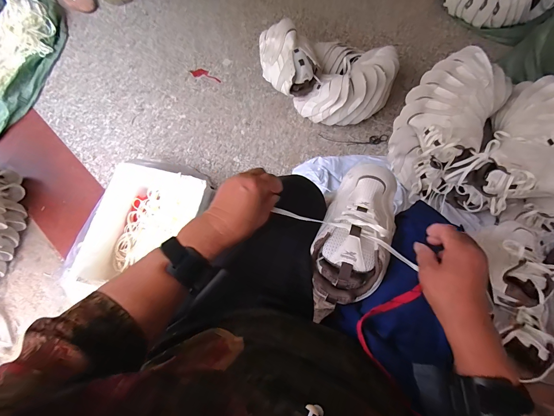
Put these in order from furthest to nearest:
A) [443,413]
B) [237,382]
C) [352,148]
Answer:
[352,148], [443,413], [237,382]

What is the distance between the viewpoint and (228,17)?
1134 millimetres

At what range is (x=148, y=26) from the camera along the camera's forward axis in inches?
43.51

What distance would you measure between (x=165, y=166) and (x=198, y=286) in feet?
2.045

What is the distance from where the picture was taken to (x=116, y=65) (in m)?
1.070

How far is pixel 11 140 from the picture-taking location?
3.267ft

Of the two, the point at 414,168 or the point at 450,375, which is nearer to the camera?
the point at 450,375

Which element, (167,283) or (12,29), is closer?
(167,283)

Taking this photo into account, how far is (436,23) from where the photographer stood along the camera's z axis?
115.3 centimetres

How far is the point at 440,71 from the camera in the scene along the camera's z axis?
2.496ft

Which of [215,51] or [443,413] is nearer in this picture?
[443,413]

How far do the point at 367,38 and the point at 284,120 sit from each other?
0.502 metres

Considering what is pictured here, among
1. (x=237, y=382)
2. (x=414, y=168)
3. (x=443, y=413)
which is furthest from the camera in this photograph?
(x=414, y=168)

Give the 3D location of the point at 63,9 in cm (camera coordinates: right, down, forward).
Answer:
(-82.7, -76.7, 111.1)

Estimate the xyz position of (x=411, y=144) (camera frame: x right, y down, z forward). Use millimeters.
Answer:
(383, -180, 818)

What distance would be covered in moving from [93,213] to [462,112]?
971 mm

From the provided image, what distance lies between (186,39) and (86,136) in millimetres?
526

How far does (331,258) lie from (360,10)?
1.185 meters

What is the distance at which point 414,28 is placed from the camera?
1149 millimetres

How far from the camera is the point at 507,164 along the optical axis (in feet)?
2.214

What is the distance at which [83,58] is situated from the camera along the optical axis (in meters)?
1.071

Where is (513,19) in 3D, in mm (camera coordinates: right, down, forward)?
(884, -705, 1074)

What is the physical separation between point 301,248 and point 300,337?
0.421ft
